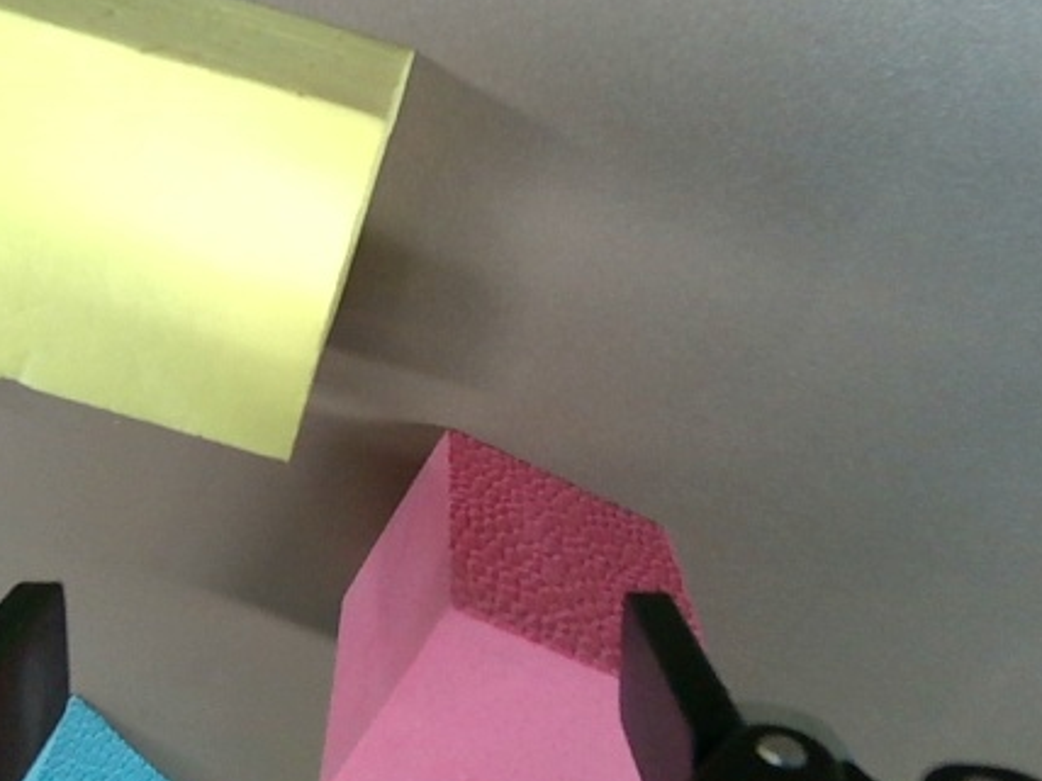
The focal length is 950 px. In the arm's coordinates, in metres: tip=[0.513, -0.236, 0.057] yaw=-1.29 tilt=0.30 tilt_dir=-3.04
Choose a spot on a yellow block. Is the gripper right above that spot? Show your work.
Yellow block: at (157, 149)
Spot straight below the gripper: (374, 445)
Offset right in the picture ≈ -0.024 m
Offset up in the picture ≈ 0.087 m
Picture right, in the arm's axes = (cos(yaw), sin(yaw)) = (cos(-1.29), sin(-1.29)) = (0.277, -0.961)
Picture up, in the arm's axes = (-sin(yaw), cos(yaw)) = (0.961, 0.277)
Move = offset right × picture right + offset up × picture up = -0.024 × (0.277, -0.961) + 0.087 × (0.961, 0.277) = (0.077, 0.047) m
New position = tip + move = (0.513, -0.236) + (0.077, 0.047) = (0.590, -0.189) m
Length of the move = √(0.077² + 0.047²) = 0.090 m
Lined up (within 0.02 m)? 0.090 ≥ 0.02, so no
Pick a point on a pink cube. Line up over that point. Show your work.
Pink cube: at (475, 735)
Spot straight below the gripper: (374, 445)
Offset right in the picture ≈ 0.023 m
Offset up in the picture ≈ -0.028 m
Picture right, in the arm's axes = (cos(yaw), sin(yaw)) = (cos(-1.29), sin(-1.29)) = (0.277, -0.961)
Picture up, in the arm's axes = (-sin(yaw), cos(yaw)) = (0.961, 0.277)
Move = offset right × picture right + offset up × picture up = 0.023 × (0.277, -0.961) + (-0.028) × (0.961, 0.277) = (-0.021, -0.030) m
New position = tip + move = (0.513, -0.236) + (-0.021, -0.030) = (0.492, -0.266) m
Length of the move = √((-0.021)² + (-0.030)²) = 0.037 m
Already lined up (within 0.02 m)? 0.037 ≥ 0.02, so no
